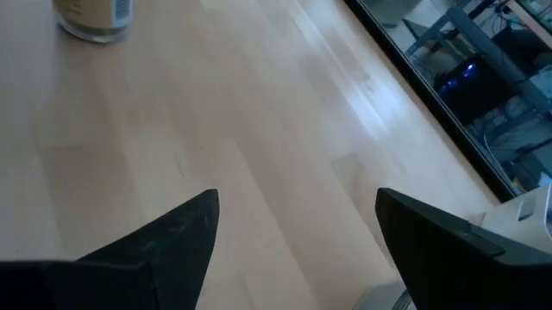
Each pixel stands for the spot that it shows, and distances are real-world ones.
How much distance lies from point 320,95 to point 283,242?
0.652ft

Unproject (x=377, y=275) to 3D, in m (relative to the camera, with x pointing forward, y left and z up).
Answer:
(0.255, -0.093, -0.110)

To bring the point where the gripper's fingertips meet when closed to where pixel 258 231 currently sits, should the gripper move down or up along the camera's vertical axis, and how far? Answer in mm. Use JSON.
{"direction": "down", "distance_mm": 43}

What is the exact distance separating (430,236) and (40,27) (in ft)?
1.028

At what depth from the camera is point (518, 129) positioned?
7.899ft

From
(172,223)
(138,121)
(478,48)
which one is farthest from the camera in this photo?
(478,48)

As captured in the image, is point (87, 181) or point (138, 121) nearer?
point (87, 181)

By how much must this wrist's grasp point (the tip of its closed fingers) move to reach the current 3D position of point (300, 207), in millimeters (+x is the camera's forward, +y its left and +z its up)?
(148, -12, -29)

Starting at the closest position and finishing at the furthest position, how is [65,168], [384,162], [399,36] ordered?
[65,168] → [384,162] → [399,36]

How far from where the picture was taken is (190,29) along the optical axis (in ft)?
1.022

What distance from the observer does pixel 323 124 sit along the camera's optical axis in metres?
0.329

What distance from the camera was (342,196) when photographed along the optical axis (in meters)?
0.285

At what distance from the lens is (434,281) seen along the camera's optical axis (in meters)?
0.078

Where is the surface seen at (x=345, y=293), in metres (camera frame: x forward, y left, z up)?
(0.233, -0.058, -0.115)

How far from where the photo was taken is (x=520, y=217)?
1.051ft

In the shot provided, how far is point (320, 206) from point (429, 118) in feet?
0.983

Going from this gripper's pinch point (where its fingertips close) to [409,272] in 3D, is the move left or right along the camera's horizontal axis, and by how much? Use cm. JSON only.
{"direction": "right", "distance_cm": 3.4}

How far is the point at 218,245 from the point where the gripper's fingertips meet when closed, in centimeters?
12.1

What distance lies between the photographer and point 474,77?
251.1 cm

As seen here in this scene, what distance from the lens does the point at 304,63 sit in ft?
1.230

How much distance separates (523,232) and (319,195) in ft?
0.730

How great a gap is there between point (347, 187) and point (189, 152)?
6.42 inches

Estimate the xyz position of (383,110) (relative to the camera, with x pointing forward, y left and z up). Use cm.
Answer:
(40.3, -15.5, 6.5)

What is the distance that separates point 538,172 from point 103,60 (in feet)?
10.210

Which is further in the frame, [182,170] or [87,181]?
[182,170]

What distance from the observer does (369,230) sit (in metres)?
0.278

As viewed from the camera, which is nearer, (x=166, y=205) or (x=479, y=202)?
(x=166, y=205)
